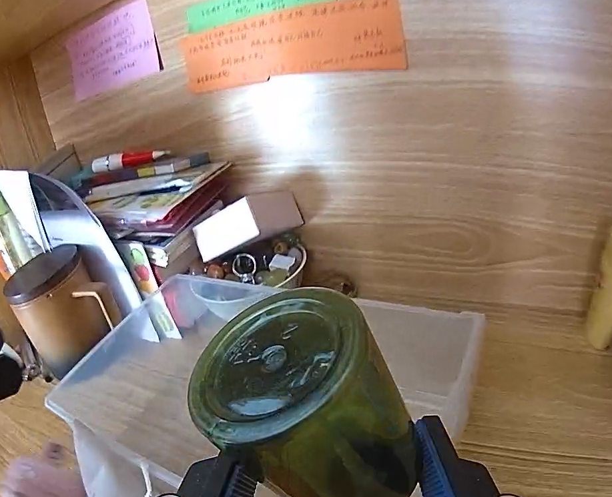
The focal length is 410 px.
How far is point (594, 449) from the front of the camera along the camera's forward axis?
199 millimetres

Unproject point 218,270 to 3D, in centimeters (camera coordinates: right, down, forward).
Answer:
(-7.6, 1.8, 35.5)

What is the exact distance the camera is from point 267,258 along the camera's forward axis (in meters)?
0.36

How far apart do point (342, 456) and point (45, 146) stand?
574 mm

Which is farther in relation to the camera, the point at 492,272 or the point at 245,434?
the point at 492,272

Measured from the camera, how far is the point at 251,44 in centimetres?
33.1

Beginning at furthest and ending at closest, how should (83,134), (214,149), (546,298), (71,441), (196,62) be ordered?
(83,134) > (214,149) > (196,62) > (546,298) > (71,441)

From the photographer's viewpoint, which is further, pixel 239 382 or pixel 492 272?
pixel 492 272

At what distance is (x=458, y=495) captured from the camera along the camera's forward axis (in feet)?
0.23

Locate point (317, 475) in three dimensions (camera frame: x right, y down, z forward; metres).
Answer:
(0.002, 0.051, 0.083)

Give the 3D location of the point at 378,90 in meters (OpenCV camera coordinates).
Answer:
(0.055, -0.129, 0.311)

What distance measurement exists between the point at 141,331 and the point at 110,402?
0.07m

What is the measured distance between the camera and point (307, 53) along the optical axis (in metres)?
0.32

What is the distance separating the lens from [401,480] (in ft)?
0.31

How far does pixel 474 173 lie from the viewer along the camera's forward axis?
1.016ft

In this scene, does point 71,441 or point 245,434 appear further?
point 71,441

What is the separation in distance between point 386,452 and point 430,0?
299mm

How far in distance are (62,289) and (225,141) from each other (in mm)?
206

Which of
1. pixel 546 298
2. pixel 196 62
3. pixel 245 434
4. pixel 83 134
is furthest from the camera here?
pixel 83 134

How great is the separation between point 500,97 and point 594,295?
173 mm

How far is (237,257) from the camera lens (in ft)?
1.17

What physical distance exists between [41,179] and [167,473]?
0.800ft

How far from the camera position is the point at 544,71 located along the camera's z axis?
0.807 ft
